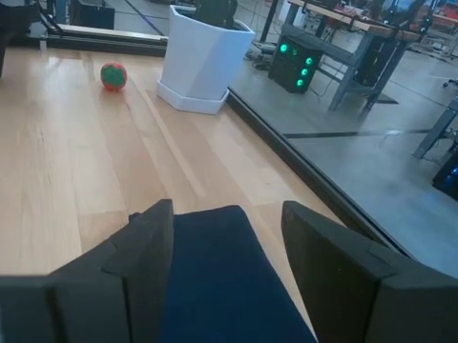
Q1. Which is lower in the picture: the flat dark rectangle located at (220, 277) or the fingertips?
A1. The flat dark rectangle located at (220, 277)

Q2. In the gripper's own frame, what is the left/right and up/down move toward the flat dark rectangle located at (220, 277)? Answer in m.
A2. Right: 0.010 metres, down: 0.114 metres

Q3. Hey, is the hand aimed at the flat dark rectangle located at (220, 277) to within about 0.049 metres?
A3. No

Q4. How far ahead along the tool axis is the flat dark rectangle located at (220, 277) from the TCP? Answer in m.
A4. 0.109 metres

